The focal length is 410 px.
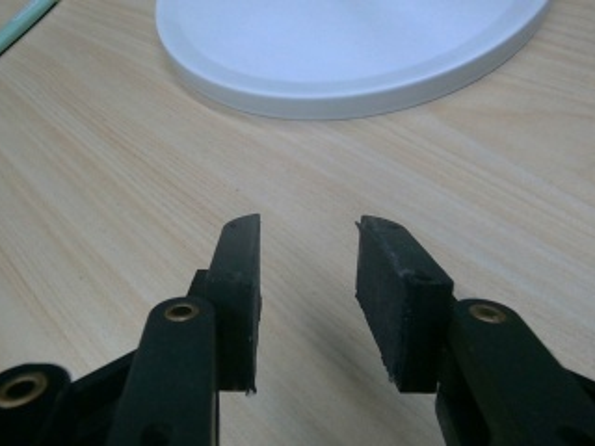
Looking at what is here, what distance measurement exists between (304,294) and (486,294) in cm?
5.7

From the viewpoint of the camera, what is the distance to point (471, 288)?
0.131 m

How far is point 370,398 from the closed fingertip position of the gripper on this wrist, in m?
0.049

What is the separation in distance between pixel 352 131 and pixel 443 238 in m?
0.060

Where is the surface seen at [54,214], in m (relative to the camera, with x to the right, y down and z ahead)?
(-0.108, -0.004, 0.173)

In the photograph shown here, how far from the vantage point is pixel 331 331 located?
130 mm

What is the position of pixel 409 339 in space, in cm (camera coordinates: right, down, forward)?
(2.0, 2.0, 7.2)

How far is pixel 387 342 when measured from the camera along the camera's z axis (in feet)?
0.260

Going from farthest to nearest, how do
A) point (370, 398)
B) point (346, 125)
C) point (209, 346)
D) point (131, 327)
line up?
1. point (346, 125)
2. point (131, 327)
3. point (370, 398)
4. point (209, 346)

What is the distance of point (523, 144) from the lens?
0.512 feet

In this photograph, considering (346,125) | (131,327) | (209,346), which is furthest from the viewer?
(346,125)

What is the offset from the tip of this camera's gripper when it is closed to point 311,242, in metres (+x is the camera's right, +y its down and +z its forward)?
(0.003, 0.001, 0.035)

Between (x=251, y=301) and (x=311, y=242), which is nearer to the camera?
(x=251, y=301)

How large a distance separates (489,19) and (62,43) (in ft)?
0.790

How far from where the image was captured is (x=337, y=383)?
122 millimetres

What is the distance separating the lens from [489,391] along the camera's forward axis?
54mm

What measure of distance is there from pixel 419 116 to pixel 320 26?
6.8cm

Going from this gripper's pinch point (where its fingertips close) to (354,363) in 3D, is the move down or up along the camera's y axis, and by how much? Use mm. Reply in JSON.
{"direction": "down", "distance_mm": 36}

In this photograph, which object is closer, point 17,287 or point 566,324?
point 566,324

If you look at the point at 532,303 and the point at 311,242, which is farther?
the point at 311,242

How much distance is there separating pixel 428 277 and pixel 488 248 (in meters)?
0.078

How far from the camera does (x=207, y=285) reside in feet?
0.237

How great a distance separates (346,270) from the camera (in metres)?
0.140

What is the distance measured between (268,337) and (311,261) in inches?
1.19

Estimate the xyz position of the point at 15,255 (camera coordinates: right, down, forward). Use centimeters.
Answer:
(-12.0, 1.4, 16.4)

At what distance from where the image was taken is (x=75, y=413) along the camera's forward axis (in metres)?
0.060

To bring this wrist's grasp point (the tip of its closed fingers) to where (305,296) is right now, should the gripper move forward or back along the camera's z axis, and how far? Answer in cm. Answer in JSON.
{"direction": "forward", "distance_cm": 2.5}
